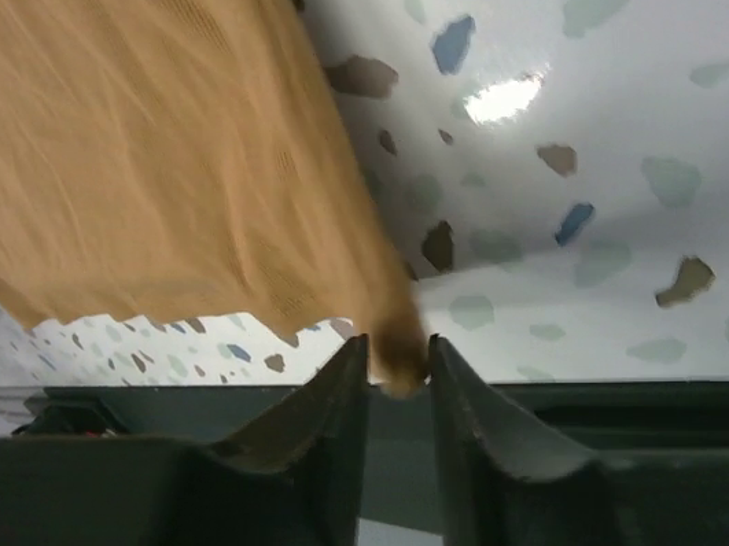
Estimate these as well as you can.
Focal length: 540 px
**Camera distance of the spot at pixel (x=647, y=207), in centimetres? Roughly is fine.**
The spot at pixel (x=647, y=207) appears at a camera distance of 13 centimetres.

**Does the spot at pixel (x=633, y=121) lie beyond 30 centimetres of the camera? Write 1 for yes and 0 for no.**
0

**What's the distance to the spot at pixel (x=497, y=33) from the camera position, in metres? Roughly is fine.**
The distance from the camera to the spot at pixel (x=497, y=33) is 0.13 metres.

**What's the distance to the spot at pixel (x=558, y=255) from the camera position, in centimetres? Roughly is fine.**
Measured from the camera, the spot at pixel (x=558, y=255) is 16 centimetres away.

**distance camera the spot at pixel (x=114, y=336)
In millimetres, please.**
The estimated depth of the spot at pixel (x=114, y=336) from the camera is 381 millimetres.

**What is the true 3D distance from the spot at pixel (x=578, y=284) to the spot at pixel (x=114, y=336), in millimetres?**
The straight-line distance between the spot at pixel (x=578, y=284) and the spot at pixel (x=114, y=336) is 327 millimetres.

